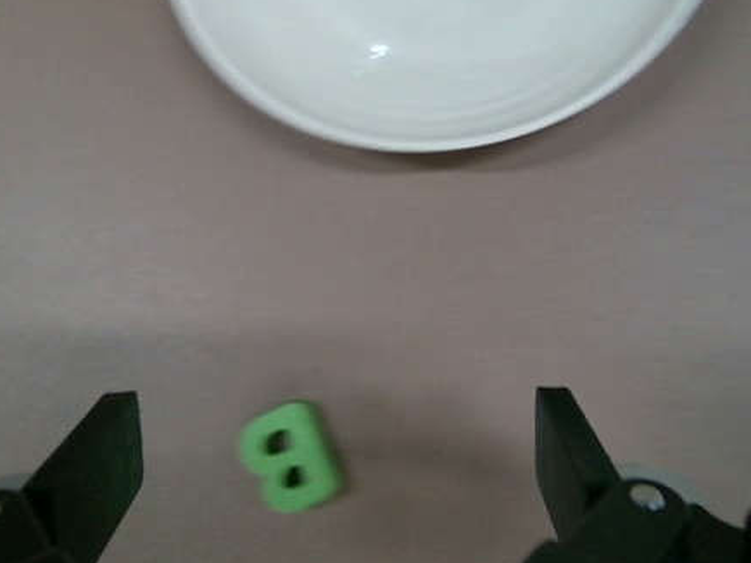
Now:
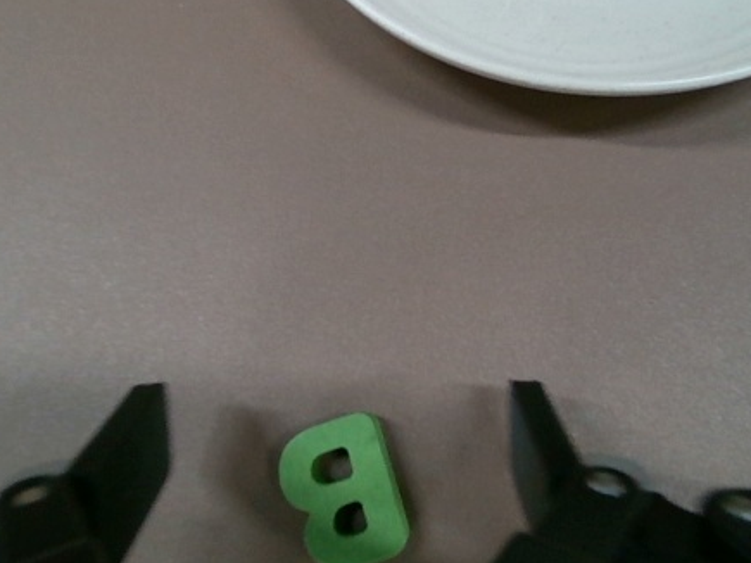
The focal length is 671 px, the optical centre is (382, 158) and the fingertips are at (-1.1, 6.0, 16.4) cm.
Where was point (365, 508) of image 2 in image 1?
[306, 469]
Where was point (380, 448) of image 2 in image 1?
[314, 426]
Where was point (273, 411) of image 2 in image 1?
[229, 405]
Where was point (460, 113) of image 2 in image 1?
[347, 160]
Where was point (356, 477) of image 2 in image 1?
[297, 448]
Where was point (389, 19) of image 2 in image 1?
[277, 108]
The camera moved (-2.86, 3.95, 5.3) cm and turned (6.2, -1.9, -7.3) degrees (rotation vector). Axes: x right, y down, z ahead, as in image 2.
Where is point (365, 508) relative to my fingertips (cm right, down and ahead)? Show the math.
Same point in image 1: (306, 469)
Lens distortion: small
With the camera's turn undone = (306, 469) rotated by (-6.2, 1.9, 7.3) degrees = (279, 549)
Parallax in x = 279 − 365 = -86 px
Pixels from centre = 279 − 382 = -103 px
Depth = (focal length × move right − pixels from centre × move ahead) ÷ parallax = (671 × (-2.86) − (-103) × 5.3) ÷ (-86) = (-1919.06 − (-545.9)) ÷ (-86) = -1373.16 ÷ (-86) = 16.0 cm
Right of the camera = (x − centre x) × depth ÷ focal length = (365 − 382) × 16.0 ÷ 671 = -0.4 cm
Down from the camera = (y − centre y) × depth ÷ focal length = (508 − 158) × 16.0 ÷ 671 = 8.3 cm
Offset = (right, down, depth) − fingertips = (-0.4, 8.3, 16.0) − (-1.1, 6.0, 16.4) = (0.7, 2.3, -0.4) cm
Would the fingertips close on that exact spot? no
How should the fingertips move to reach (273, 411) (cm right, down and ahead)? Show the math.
Same point in image 1: (229, 405)
Lens distortion: small
With the camera's turn undone = (229, 405) rotated by (-6.2, 1.9, 7.3) degrees = (210, 467)
Parallax in x = 210 − 273 = -63 px
Pixels from centre = 210 − 382 = -172 px
Depth = (focal length × move right − pixels from centre × move ahead) ÷ parallax = (671 × (-2.86) − (-172) × 5.3) ÷ (-63) = (-1919.06 − (-911.6)) ÷ (-63) = -1007.46 ÷ (-63) = 16.0 cm
Right of the camera = (x − centre x) × depth ÷ focal length = (273 − 382) × 16.0 ÷ 671 = -2.6 cm
Down from the camera = (y − centre y) × depth ÷ focal length = (411 − 158) × 16.0 ÷ 671 = 6.0 cm
Offset = (right, down, depth) − fingertips = (-2.6, 6.0, 16.0) − (-1.1, 6.0, 16.4) = (-1.5, 0.0, -0.4) cm
Would the fingertips close on that exact spot? yes
